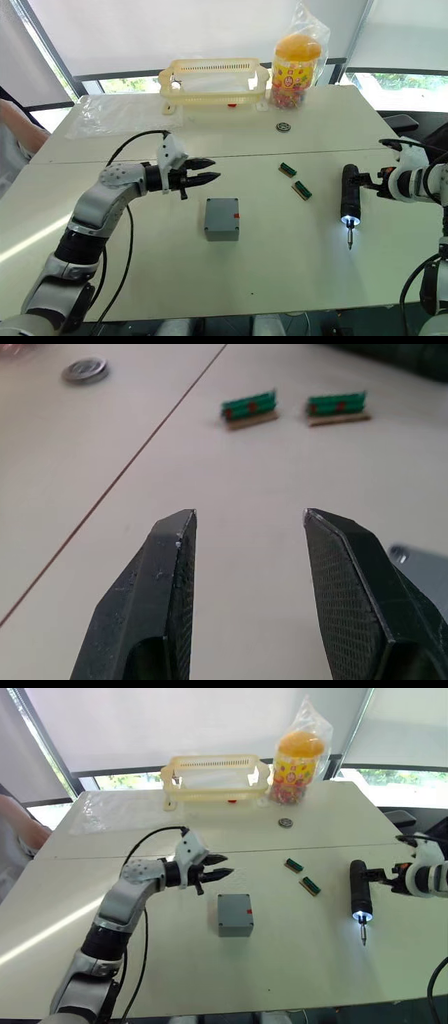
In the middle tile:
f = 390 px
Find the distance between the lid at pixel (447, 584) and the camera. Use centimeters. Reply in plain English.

From where the picture was taken, the lid at pixel (447, 584) is about 15.9 centimeters away.

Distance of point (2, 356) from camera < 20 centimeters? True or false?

false

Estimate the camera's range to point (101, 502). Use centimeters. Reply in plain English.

The camera is separated from point (101, 502) by 27.4 centimeters.

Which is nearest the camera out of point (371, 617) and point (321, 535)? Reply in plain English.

Comparing how far point (371, 617) and point (321, 535) are from the camera, the nearer is point (371, 617).

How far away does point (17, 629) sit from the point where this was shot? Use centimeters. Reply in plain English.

The estimated depth of point (17, 629) from the camera is 21.4 centimeters.

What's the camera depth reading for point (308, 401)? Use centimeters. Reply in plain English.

The distance between the camera and point (308, 401) comes out to 30.5 centimeters.

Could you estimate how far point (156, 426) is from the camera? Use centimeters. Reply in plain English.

The range from the camera to point (156, 426) is 33.0 centimeters.

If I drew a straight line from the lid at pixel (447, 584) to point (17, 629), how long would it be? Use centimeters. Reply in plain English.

The distance separating the lid at pixel (447, 584) and point (17, 629) is roughly 21.8 centimeters.

